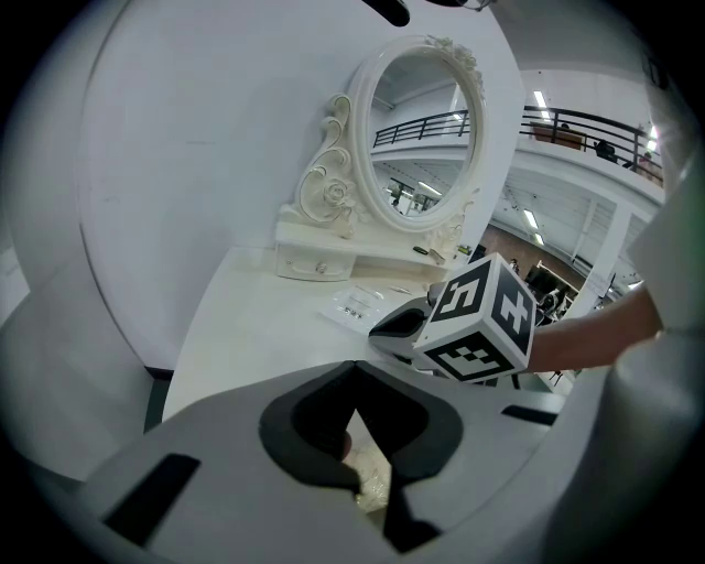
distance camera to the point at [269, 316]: 237 mm
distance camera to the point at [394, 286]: 465 mm
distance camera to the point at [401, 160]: 4065 mm
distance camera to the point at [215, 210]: 328 mm
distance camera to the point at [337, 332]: 257 mm
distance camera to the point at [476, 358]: 96 mm
